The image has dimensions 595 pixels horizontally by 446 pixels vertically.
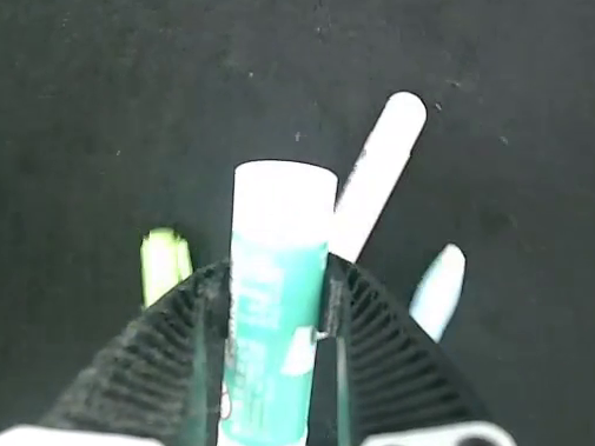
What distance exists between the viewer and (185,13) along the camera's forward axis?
6.32 inches

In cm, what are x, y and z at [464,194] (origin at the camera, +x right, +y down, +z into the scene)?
(5.6, -1.0, 17.9)

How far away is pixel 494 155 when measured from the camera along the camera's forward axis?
0.575 ft

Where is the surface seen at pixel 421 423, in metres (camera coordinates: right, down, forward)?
(0.020, 0.032, 0.086)

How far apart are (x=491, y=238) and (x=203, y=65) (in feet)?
0.368

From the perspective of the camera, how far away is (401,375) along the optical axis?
0.095 meters

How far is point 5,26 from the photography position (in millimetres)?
160

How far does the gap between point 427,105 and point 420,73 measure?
0.010m

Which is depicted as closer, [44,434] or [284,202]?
[44,434]

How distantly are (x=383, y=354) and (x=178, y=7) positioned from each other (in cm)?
12.0

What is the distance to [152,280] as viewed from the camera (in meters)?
0.174

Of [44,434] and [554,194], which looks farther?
[554,194]

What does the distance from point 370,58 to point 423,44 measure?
17 mm

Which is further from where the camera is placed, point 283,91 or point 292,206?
point 283,91

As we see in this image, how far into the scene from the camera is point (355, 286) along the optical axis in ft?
0.397

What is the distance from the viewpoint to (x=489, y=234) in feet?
0.601

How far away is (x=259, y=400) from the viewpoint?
128mm
